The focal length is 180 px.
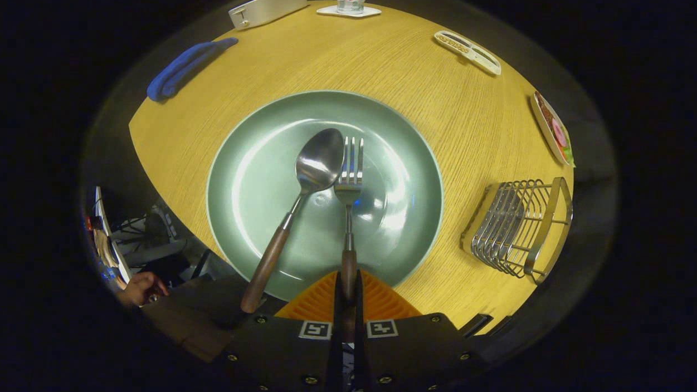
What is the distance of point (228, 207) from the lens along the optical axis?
14.5 cm

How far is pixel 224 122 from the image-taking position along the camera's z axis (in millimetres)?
164

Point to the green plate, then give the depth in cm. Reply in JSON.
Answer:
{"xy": [257, 162], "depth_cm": 15.1}

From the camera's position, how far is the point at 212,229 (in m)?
0.127

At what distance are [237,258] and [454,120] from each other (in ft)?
0.924

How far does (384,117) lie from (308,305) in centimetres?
16.8

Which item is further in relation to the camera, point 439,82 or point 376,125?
point 439,82

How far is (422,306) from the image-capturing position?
155 mm

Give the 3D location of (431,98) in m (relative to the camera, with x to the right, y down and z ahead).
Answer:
(0.098, -0.135, 0.172)

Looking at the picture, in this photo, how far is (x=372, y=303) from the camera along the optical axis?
0.291 ft

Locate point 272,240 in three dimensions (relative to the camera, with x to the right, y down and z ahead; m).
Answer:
(-0.062, 0.041, 0.137)

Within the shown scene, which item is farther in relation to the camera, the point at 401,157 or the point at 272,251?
the point at 401,157

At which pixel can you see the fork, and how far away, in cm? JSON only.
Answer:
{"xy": [349, 217], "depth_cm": 14.5}

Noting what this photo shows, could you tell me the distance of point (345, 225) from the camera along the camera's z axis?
154mm

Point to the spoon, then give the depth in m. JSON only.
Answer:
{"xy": [301, 201], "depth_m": 0.148}

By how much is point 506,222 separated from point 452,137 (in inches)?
4.63

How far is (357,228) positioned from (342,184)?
0.045m

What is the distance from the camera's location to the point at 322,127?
0.508 ft

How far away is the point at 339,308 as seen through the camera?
0.084 meters

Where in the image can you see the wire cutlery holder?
(518, 226)

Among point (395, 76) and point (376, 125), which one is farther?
point (395, 76)
